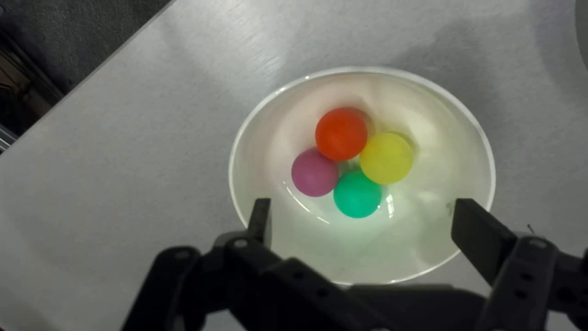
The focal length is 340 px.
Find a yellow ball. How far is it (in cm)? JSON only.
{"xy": [385, 159], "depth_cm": 25.5}
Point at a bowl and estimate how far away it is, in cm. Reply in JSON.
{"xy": [404, 244], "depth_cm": 27.9}
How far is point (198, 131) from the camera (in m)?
0.322
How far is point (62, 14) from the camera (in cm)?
114.2
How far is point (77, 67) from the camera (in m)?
1.238
